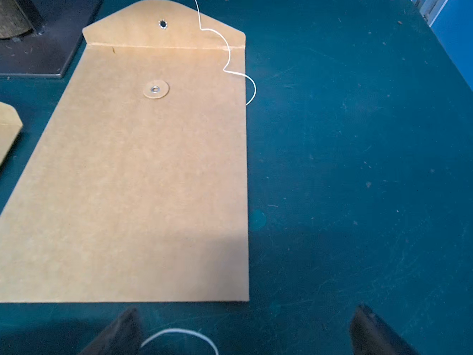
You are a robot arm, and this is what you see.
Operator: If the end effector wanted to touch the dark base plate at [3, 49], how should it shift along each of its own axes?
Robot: left by 25.0 centimetres; up by 9.5 centimetres; forward by 21.6 centimetres
